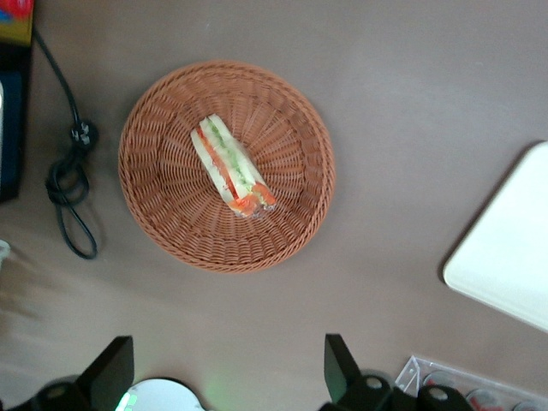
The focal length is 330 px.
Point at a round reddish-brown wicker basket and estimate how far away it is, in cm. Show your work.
Location: (163, 171)
Edge pixels: (129, 118), (325, 216)
Span in the image = √((325 - 129)² + (216 - 118)²) = 219 px
Real span ≈ 29.8 cm
Depth = focal length · real span / span in the image = 330 · 29.8 / 219 = 44.9 cm
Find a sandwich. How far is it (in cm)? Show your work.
Location: (231, 167)
Edge pixels: (212, 180), (247, 157)
Span in the image = √((247 - 212)² + (180 - 157)²) = 42 px
Real span ≈ 5.6 cm
Depth = focal length · real span / span in the image = 330 · 5.6 / 42 = 44.0 cm
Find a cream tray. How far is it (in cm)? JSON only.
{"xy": [515, 248], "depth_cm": 53.6}
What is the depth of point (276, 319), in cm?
58.3
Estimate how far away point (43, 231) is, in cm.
53.5
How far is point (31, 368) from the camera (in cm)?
61.5
